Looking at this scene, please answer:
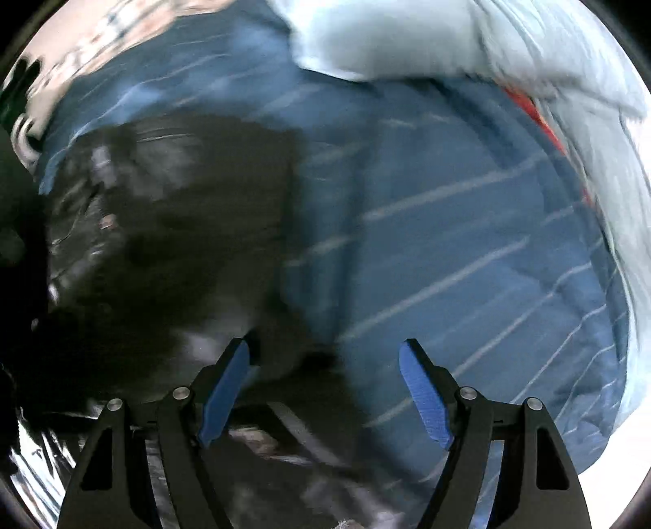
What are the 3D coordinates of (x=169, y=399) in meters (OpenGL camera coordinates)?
(-0.052, -0.042, -0.065)

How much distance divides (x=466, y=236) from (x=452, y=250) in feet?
0.073

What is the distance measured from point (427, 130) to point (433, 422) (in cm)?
25.1

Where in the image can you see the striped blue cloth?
(467,243)

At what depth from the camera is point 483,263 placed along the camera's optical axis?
0.186 metres

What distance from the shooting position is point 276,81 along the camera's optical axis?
0.198 metres

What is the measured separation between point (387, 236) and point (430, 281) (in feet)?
0.159

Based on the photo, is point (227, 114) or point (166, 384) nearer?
point (166, 384)

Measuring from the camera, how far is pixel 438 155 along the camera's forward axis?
200mm

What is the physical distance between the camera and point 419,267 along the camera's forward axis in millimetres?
180

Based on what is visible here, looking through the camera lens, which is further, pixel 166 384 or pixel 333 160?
pixel 333 160

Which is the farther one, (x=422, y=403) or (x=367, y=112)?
(x=367, y=112)

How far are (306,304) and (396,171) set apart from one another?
13.4 cm

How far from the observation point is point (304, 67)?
20.3 centimetres

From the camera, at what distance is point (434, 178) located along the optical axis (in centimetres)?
19.5

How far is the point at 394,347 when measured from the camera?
6.53 inches

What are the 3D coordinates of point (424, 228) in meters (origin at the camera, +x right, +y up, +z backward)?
(0.083, 0.039, -0.186)

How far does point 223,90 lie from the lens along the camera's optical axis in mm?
191
